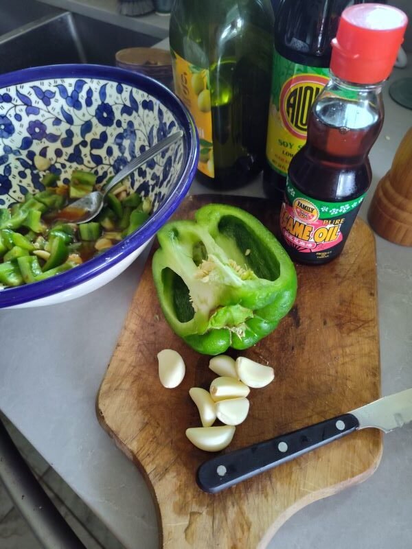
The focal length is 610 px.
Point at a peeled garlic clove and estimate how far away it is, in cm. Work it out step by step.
Pixel: (211, 437)
Edge pixels: (187, 437), (233, 436)
Span in pixels = √((233 − 187)² + (437 − 436)²) = 46 px
Physical span ≈ 2.6 cm
Depth = focal length × physical span / span in pixels = 610 × 2.6 / 46 = 34.5 cm
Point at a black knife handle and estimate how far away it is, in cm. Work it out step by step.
Pixel: (270, 453)
Edge pixels: (196, 481), (357, 419)
Span in pixels = √((357 − 196)² + (481 − 419)²) = 173 px
Physical span ≈ 9.7 cm
Depth = focal length × physical span / span in pixels = 610 × 9.7 / 173 = 34.2 cm
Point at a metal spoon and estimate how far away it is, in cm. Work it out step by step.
Pixel: (98, 197)
Edge pixels: (62, 219), (180, 130)
Span in pixels = √((180 − 62)² + (219 − 130)²) = 148 px
Physical span ≈ 11.0 cm
Depth = focal length × physical span / span in pixels = 610 × 11.0 / 148 = 45.3 cm
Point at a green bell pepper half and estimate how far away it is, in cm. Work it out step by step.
Pixel: (222, 279)
Edge pixels: (189, 220), (257, 341)
Span in pixels = √((257 − 189)² + (341 − 220)²) = 139 px
Physical span ≈ 8.9 cm
Depth = focal length × physical span / span in pixels = 610 × 8.9 / 139 = 39.1 cm
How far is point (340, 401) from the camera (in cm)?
37.1
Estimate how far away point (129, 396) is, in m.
0.373
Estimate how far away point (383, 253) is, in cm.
45.1
